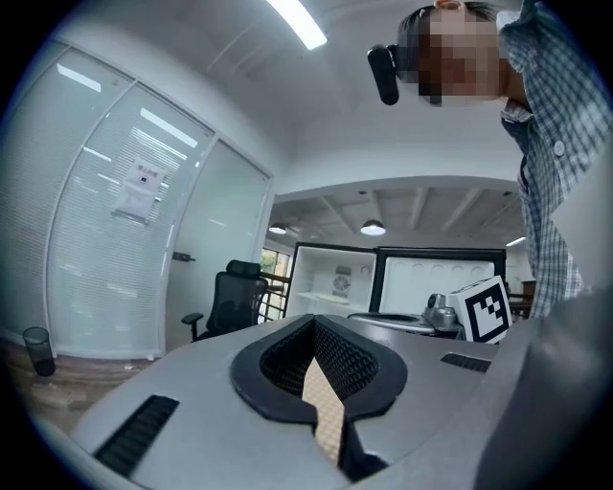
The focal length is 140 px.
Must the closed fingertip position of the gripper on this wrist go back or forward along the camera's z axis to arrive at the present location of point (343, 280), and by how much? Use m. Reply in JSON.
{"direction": "forward", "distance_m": 0.659}

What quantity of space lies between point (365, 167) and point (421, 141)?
74.1 centimetres

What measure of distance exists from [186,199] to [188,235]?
1.137ft

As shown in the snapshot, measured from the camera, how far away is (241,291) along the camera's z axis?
1272 millimetres

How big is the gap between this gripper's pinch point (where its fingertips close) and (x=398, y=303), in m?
0.419

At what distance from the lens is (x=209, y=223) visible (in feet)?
4.319

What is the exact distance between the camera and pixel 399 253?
42.8cm

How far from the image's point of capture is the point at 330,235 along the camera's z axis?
14.291ft

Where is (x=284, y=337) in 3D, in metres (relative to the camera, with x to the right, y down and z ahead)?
(-0.015, 0.055, 0.076)

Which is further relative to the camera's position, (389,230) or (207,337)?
(389,230)

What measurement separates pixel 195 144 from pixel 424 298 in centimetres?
202.3

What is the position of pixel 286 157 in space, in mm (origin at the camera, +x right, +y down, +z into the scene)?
(-381, -1440, 2176)

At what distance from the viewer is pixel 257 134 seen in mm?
1644

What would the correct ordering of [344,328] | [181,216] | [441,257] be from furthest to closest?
[181,216]
[441,257]
[344,328]

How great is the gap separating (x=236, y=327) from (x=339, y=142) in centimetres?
250.9

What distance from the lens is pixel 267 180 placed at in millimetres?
1953

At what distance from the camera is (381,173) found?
1.354m

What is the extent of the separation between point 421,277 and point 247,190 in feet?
6.243

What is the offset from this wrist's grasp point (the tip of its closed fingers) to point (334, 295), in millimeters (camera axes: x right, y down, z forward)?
(130, 231, 664)

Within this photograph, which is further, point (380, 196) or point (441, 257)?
point (380, 196)

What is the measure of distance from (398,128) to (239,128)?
1.968 metres

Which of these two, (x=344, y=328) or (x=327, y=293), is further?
(x=327, y=293)

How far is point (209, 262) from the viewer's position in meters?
1.325

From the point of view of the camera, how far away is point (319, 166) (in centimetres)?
183.2

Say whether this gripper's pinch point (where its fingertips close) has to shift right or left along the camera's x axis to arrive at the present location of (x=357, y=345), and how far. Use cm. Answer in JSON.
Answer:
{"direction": "right", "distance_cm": 1.7}

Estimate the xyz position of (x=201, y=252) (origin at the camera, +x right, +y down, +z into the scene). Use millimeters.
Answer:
(-1086, 80, 1258)

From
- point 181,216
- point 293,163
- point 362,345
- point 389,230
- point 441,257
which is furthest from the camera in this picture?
point 389,230
